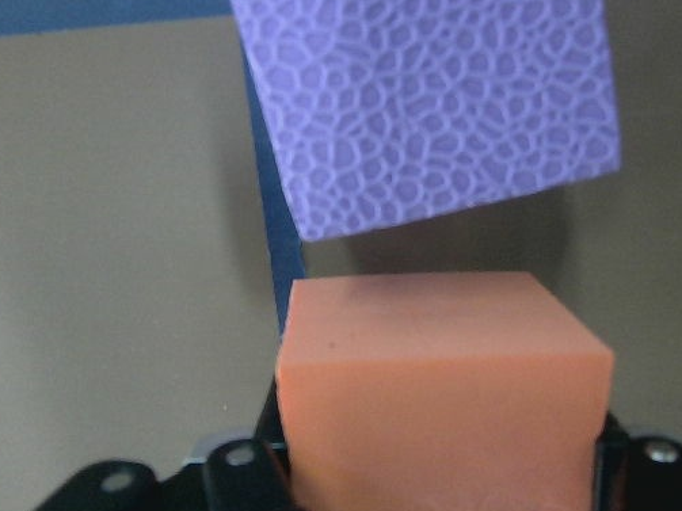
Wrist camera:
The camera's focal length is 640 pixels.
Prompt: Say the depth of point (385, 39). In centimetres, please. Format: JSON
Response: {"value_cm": 10.1}

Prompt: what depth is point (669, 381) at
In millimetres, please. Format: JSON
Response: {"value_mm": 188}

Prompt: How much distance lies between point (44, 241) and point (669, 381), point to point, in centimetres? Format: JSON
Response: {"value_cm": 18.8}

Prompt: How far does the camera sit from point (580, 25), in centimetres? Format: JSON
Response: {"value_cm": 9.9}

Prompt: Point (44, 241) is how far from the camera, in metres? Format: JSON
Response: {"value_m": 0.184}

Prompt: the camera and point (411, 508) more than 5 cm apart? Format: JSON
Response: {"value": true}

